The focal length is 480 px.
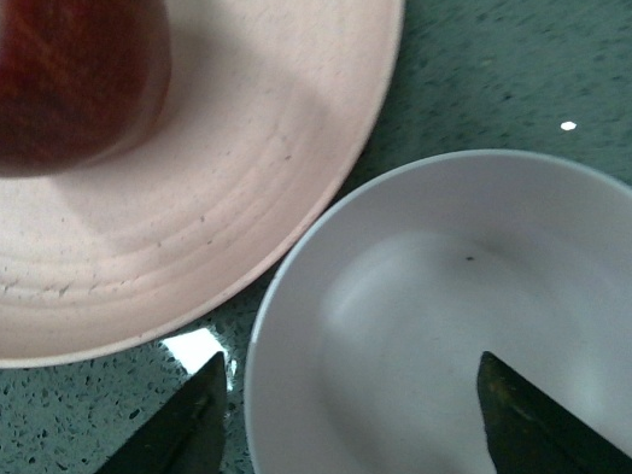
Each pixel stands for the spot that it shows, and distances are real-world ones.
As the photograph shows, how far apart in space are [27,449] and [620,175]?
221mm

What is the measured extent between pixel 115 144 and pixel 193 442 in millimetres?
98

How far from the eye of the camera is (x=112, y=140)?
0.450ft

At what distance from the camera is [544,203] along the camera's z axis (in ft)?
0.393

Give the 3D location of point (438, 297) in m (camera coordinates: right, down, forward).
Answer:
(0.040, 0.020, 0.156)

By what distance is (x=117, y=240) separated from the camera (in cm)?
16.1

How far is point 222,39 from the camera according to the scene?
172mm

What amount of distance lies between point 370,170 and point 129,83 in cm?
8.5

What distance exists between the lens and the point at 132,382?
0.158 metres

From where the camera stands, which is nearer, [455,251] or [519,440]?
[519,440]

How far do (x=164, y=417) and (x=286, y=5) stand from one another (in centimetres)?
14.5

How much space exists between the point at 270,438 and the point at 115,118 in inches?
3.65

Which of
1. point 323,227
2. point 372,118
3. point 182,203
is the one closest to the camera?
point 323,227

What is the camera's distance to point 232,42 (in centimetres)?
17.2

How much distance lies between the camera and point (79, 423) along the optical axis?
0.157 meters

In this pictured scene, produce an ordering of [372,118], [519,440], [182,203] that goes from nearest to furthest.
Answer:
[519,440]
[372,118]
[182,203]

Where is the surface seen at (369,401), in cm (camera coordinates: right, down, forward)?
(1.7, 5.2, 15.2)

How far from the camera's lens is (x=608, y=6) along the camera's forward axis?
17.4 cm

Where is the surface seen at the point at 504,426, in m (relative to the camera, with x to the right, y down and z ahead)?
(0.035, 0.035, 0.088)

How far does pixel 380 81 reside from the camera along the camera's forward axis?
14.3 cm

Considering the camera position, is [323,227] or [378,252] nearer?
[323,227]

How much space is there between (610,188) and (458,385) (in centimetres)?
7.7

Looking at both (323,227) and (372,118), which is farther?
(372,118)
